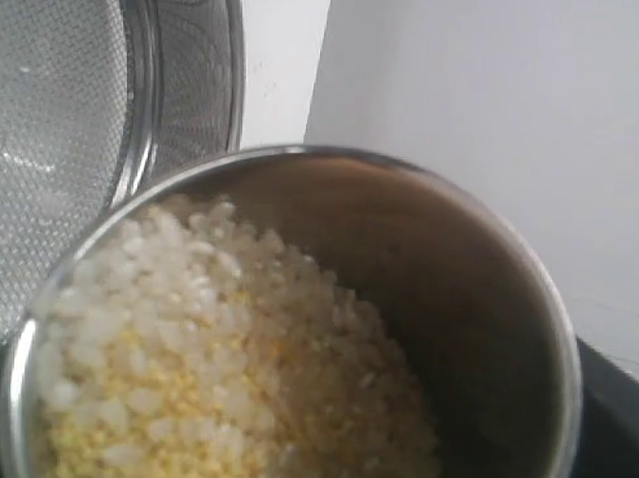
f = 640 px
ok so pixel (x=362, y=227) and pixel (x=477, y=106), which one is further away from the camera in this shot I think pixel (x=477, y=106).
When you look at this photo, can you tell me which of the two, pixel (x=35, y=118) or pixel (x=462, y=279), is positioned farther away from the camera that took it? Pixel (x=35, y=118) is the more distant one.
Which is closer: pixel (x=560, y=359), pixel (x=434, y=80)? Looks like pixel (x=560, y=359).
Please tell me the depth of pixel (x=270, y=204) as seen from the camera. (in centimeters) Roughly 10 centimeters from the viewpoint.
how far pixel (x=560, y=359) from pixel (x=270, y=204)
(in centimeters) Estimated: 5 centimeters.
